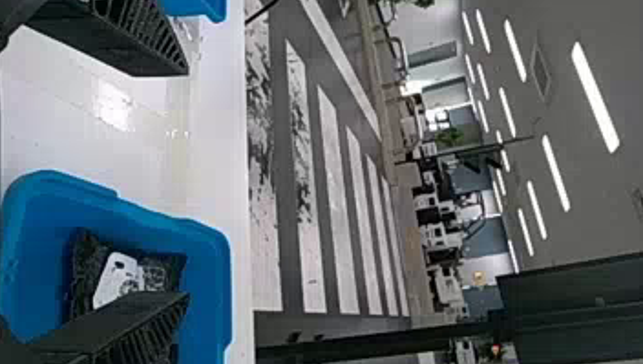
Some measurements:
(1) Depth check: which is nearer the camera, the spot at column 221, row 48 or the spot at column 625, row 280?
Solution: The nearer one is the spot at column 221, row 48.
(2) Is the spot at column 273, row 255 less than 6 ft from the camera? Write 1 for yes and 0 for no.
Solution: 0
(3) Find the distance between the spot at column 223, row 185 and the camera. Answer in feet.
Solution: I'd say 2.0 ft.
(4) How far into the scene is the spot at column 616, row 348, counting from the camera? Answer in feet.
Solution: Approximately 4.4 ft.
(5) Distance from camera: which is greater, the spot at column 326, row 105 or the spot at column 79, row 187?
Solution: The spot at column 326, row 105 is more distant.
